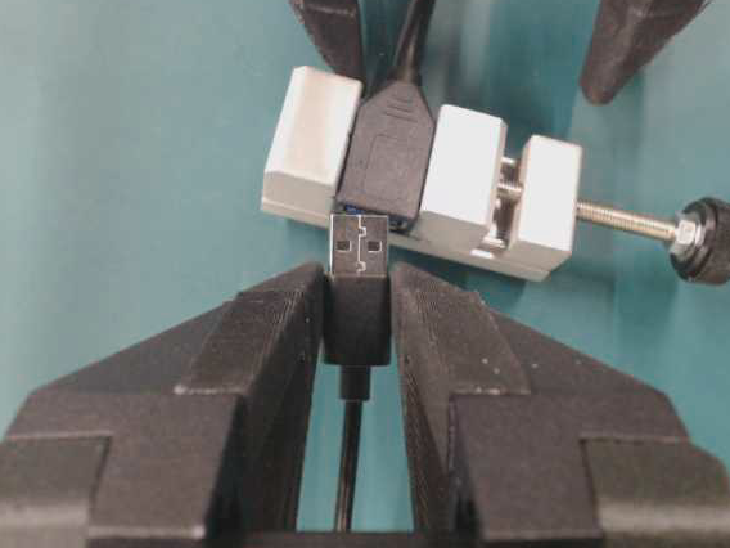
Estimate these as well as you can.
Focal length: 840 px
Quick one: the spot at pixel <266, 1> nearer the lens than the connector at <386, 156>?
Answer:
no
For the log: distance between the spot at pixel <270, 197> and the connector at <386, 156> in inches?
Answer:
1.0 inches
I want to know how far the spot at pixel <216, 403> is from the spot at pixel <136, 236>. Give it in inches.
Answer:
4.4 inches
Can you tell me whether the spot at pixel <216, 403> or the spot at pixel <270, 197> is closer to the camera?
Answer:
the spot at pixel <216, 403>
